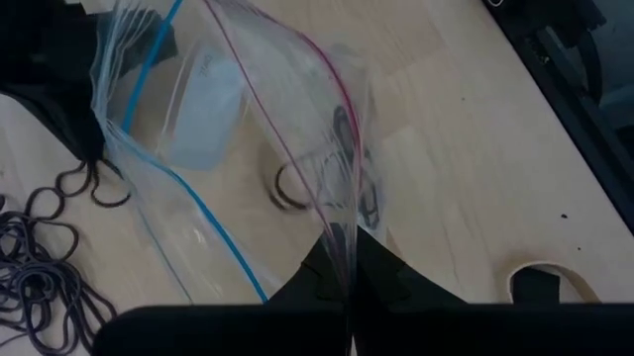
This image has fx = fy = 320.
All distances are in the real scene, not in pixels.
Question: How far does the spot at column 139, row 148 sit from the spot at column 447, row 173? No need to be exact.
Answer: 219 millimetres

Question: Is the spot at column 139, row 148 nearer the camera than the spot at column 447, row 173 is?
Answer: No

Question: The spot at column 453, row 44 is it farther from camera than the spot at column 103, row 184?
Answer: No

Question: Depth to the spot at column 367, row 227, please. No need to be exact.
Answer: 207 millimetres

Question: I'd like the distance from the camera to the spot at column 70, row 290. No need to be exact.
Answer: 247 millimetres

Question: Need depth of the spot at column 283, row 224 from the camera. No need to be exact.
Answer: 218 millimetres

Question: how far is the spot at column 103, row 184 from the spot at column 70, row 290 in real life
No need to be exact.
Answer: 86 millimetres

